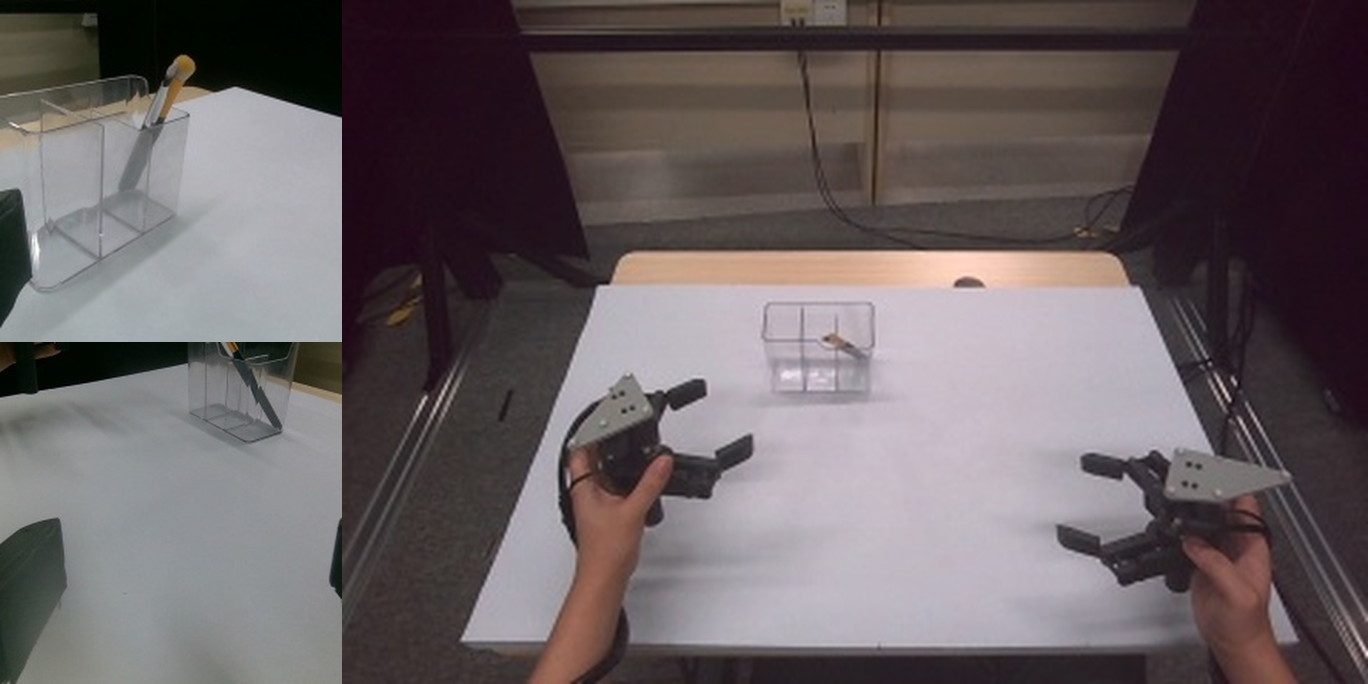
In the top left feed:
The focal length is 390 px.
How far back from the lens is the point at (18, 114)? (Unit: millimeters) 229 millimeters.
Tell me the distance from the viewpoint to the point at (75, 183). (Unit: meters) 0.210 meters.
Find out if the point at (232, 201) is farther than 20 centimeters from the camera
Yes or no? Yes.
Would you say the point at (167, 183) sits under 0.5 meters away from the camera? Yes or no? Yes.
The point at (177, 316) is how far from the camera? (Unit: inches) 8.6 inches.
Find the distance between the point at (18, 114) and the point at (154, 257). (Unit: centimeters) 12.7 centimeters.
